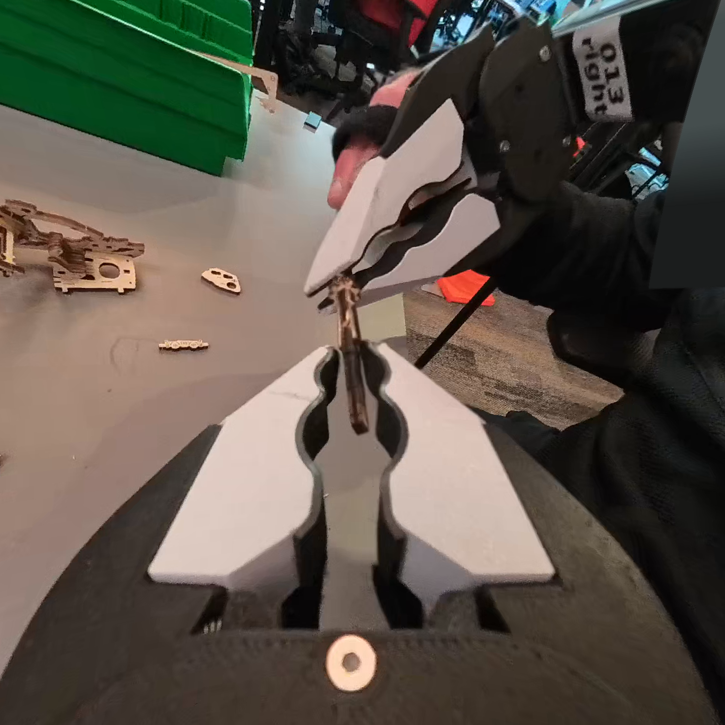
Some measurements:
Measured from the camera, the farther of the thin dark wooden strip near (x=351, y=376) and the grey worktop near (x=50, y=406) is the grey worktop.
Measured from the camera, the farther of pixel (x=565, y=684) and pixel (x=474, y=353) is pixel (x=474, y=353).
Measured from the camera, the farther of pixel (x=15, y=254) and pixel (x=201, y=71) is pixel (x=201, y=71).
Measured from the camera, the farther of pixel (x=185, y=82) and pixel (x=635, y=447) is pixel (x=185, y=82).
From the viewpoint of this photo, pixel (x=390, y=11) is one hundred ninety-eight centimetres away.
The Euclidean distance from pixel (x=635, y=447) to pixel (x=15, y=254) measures forty-three centimetres.
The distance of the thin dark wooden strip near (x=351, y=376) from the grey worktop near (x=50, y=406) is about nineteen centimetres.
